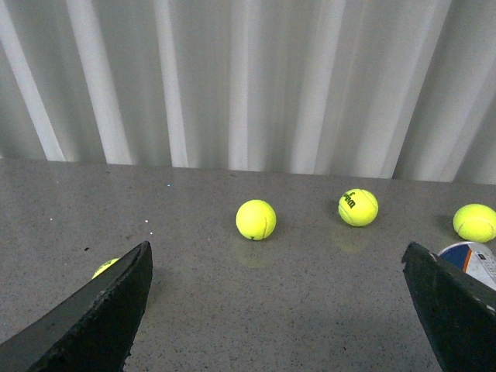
[request] What forward advance puts the fingertips level with the tennis ball at (256, 216)?
[reply] 332 mm
